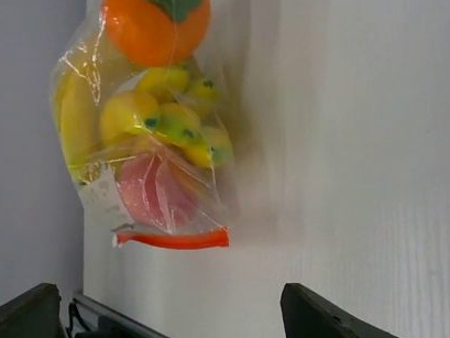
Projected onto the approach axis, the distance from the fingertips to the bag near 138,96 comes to 20 cm.
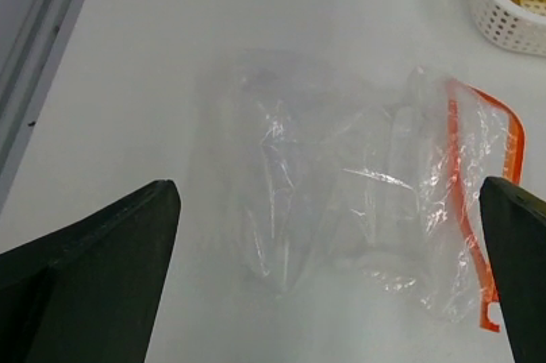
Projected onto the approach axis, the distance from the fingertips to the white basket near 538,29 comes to 33 cm.
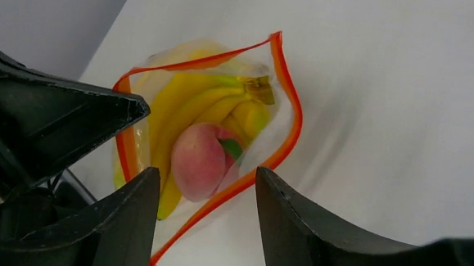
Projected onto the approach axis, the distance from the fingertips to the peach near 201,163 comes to 8 cm.
